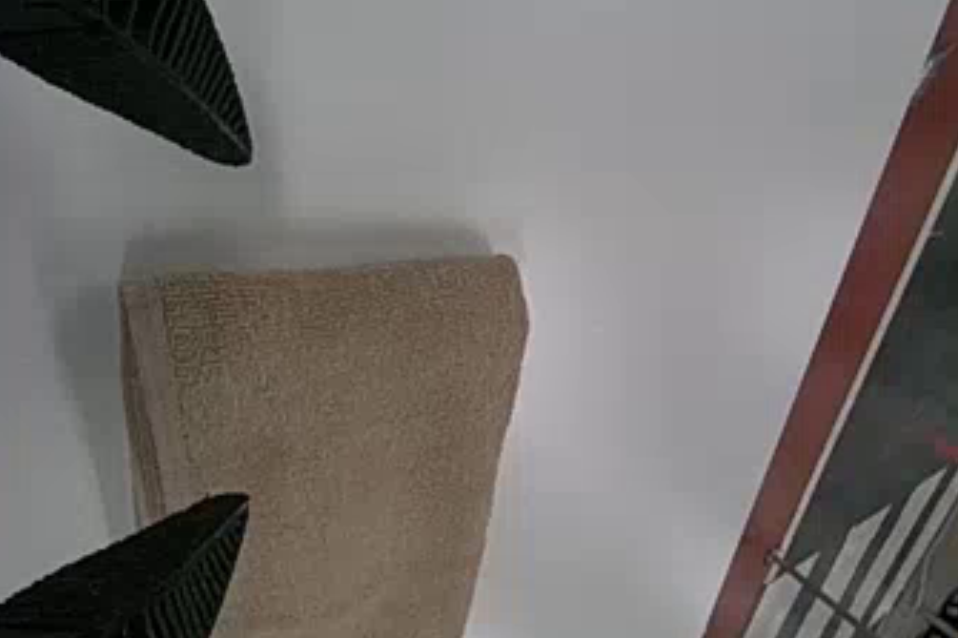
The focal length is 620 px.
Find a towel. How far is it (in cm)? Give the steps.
Pixel: (338, 416)
Endpoints: (137, 485), (500, 462)
Apparent span = sqrt((500 - 137)**2 + (485 - 462)**2) = 364 px
Actual span ~ 16.8 cm
Depth = focal length * actual span / apparent span = 620 * 16.8 / 364 = 28.6 cm
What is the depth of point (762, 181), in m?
0.399
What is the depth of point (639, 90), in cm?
30.5
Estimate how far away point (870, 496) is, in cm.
391.4
